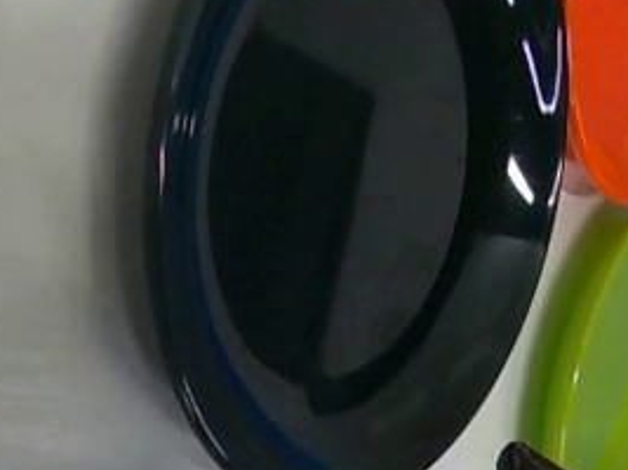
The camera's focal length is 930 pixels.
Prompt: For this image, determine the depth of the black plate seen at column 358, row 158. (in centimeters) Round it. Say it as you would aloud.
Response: Twenty-one centimetres

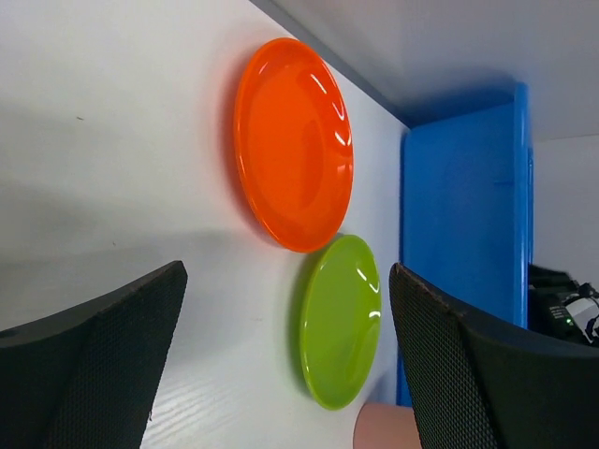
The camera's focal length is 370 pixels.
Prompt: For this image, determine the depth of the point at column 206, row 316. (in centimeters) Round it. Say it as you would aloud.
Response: Twenty-one centimetres

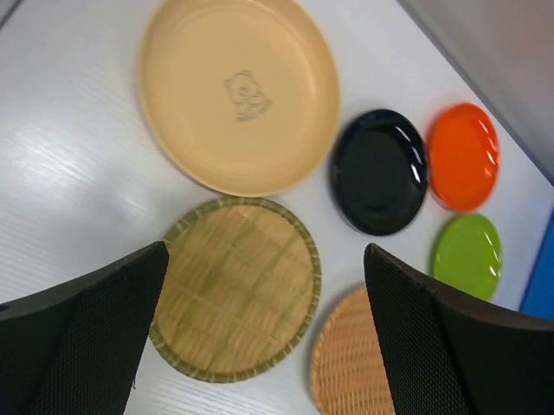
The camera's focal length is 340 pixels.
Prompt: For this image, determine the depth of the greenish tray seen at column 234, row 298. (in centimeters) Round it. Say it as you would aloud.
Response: Thirty-three centimetres

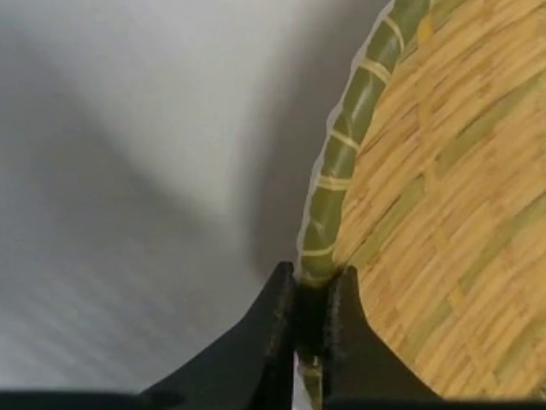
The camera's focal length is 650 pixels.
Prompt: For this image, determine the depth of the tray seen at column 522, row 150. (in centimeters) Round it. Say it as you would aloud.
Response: Nineteen centimetres

